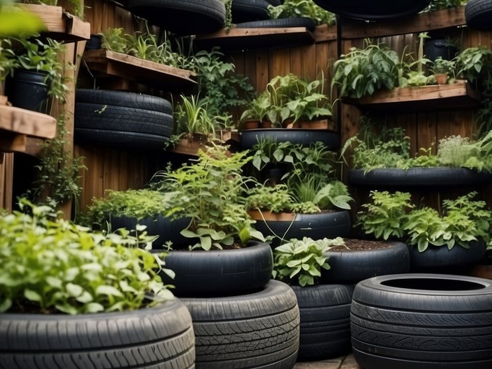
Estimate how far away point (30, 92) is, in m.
2.96
